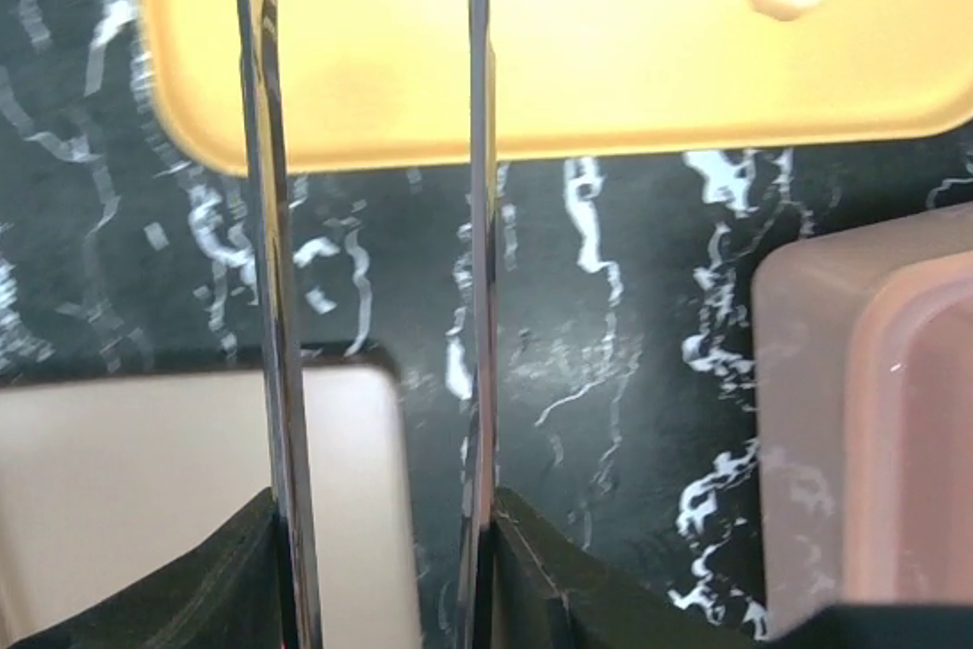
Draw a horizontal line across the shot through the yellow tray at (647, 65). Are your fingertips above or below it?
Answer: In the shot, the fingertips are below the yellow tray at (647, 65).
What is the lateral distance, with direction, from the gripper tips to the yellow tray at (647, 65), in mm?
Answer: I'd say 96 mm to the right.
